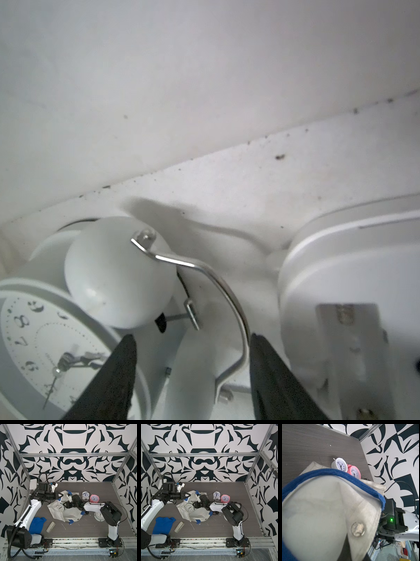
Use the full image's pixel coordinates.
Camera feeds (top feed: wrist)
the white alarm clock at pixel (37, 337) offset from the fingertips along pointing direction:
2.3 cm.
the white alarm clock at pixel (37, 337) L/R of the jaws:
Left.
